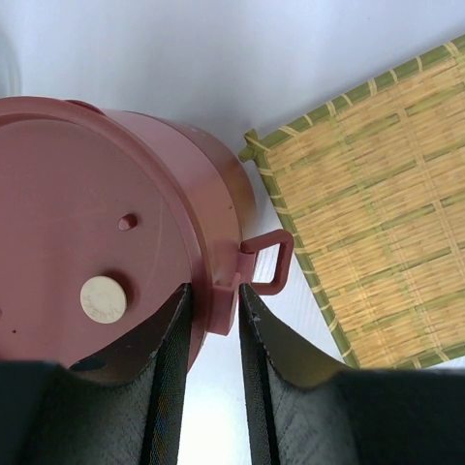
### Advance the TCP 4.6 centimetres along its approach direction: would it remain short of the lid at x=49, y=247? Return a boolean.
False

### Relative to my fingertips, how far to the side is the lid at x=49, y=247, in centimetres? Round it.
left 7

